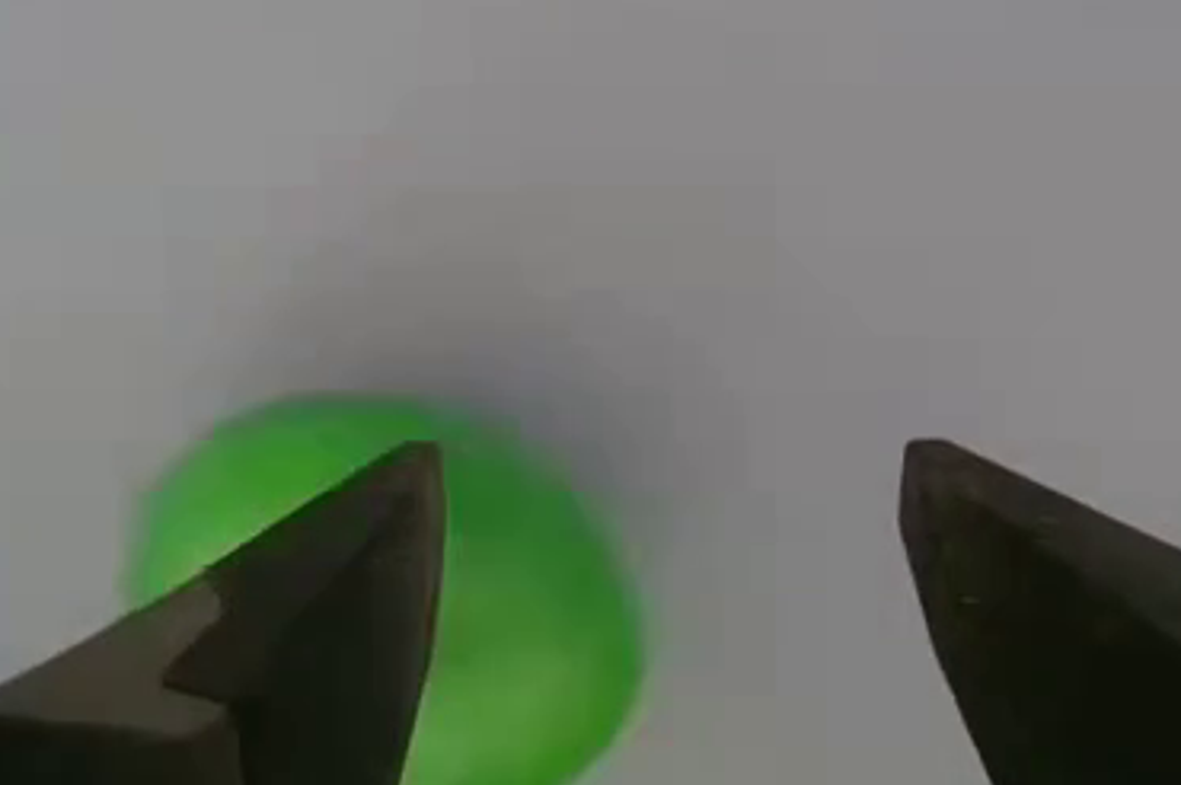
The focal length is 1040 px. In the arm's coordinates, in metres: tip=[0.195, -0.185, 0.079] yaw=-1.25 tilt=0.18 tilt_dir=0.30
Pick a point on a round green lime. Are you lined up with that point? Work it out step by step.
Round green lime: pixel (477, 604)
Spot straight below the gripper: (633, 331)
Error right in the picture ≈ -0.026 m
Error up in the picture ≈ -0.034 m
Picture right, in the arm's axes = (cos(yaw), sin(yaw)) = (cos(-1.25), sin(-1.25)) = (0.315, -0.949)
Picture up, in the arm's axes = (-sin(yaw), cos(yaw)) = (0.949, 0.315)
Move = error right × picture right + error up × picture up = -0.026 × (0.315, -0.949) + (-0.034) × (0.949, 0.315) = (-0.040, 0.014) m
Goal = tip + move = (0.195, -0.185) + (-0.040, 0.014) = (0.155, -0.171) m
Length of the move = √((-0.040)² + 0.014²) = 0.042 m
Lined up (within 0.02 m)? 0.042 ≥ 0.02, so no
